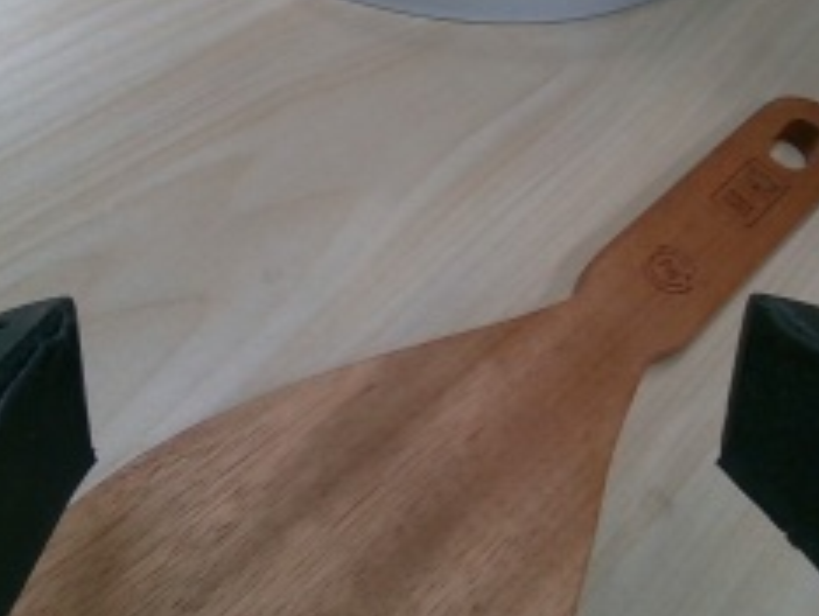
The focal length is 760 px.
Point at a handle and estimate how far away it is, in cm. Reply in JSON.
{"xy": [680, 257], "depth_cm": 16.1}
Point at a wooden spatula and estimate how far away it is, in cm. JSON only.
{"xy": [330, 551], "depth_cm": 12.8}
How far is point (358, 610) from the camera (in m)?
0.124
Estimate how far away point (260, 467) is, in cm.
13.4
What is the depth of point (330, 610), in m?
0.123
